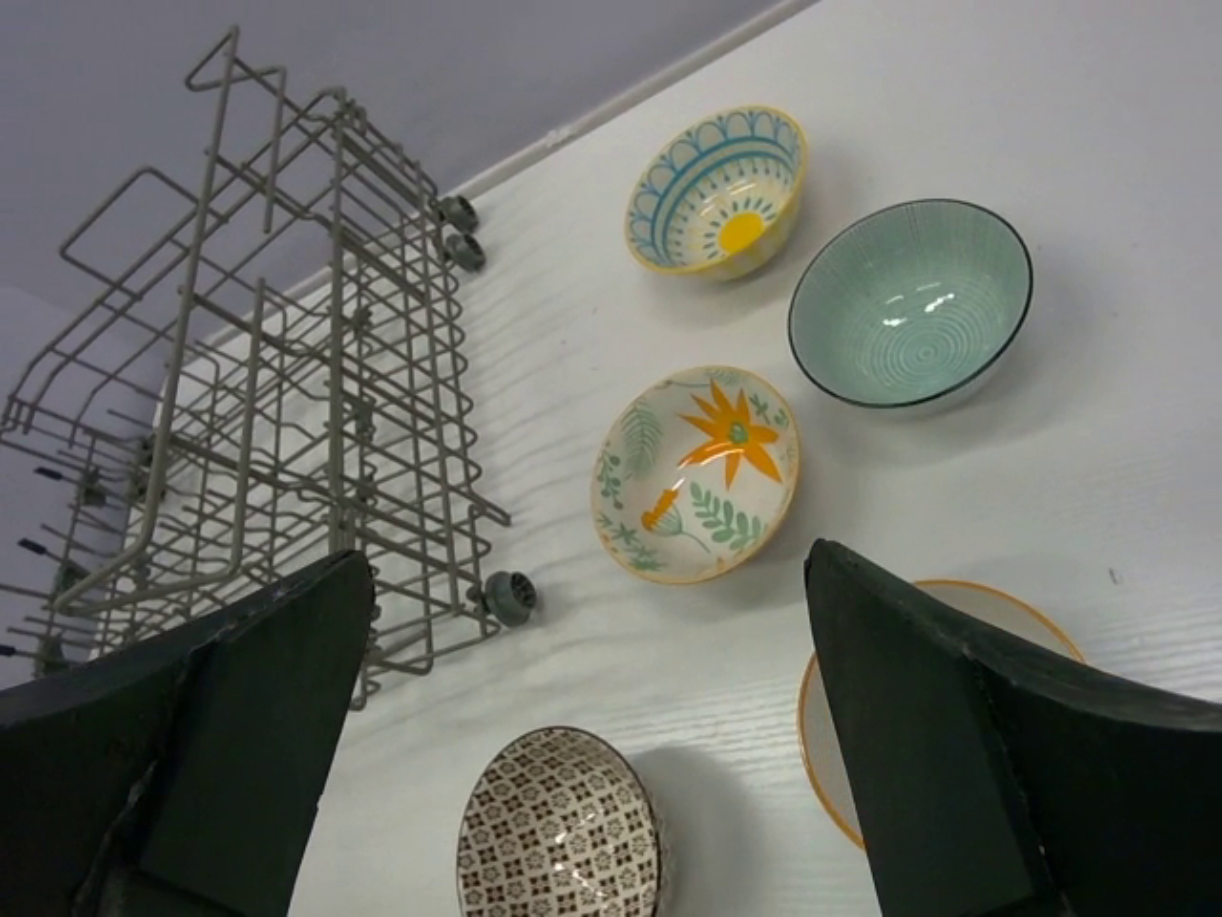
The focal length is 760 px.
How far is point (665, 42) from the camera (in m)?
0.60
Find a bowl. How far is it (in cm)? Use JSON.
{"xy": [715, 199], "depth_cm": 50.8}
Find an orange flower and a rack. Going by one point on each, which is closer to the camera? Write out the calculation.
Orange flower: pixel (736, 440), depth: about 43.0 cm
Rack: pixel (281, 425), depth: about 67.0 cm
Depths: 43.0 < 67.0
Closer: orange flower
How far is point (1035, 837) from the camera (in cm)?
6.9
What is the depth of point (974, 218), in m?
0.35
